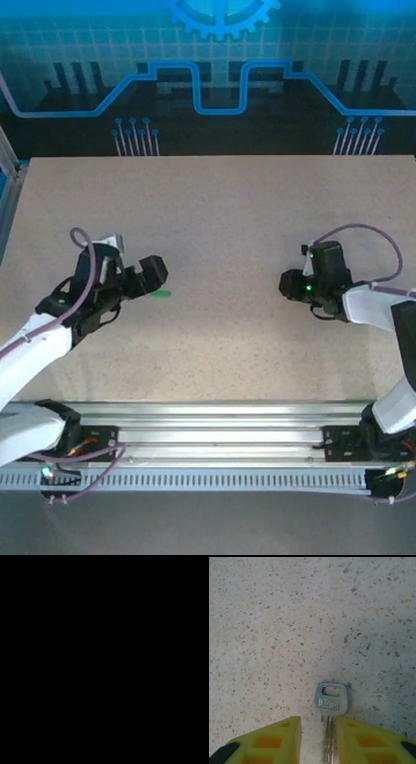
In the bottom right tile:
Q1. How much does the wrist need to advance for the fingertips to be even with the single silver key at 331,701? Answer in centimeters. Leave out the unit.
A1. 2.3

